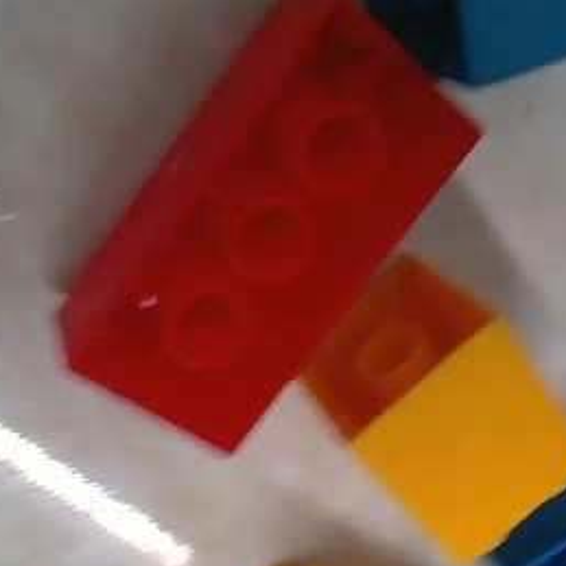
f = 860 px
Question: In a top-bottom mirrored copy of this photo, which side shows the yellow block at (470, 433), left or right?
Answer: right

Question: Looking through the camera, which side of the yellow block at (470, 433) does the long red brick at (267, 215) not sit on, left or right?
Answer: right

